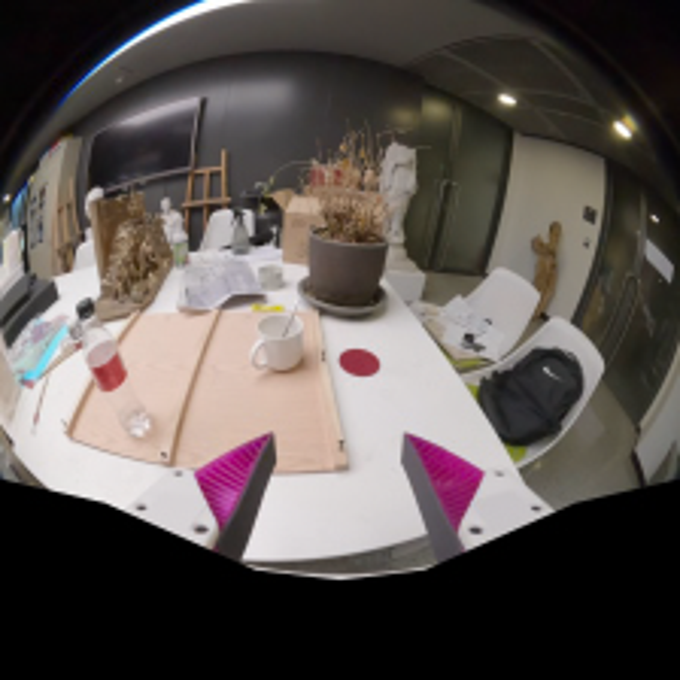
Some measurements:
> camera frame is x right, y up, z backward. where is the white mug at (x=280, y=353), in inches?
[-4.4, -1.1, -18.9]
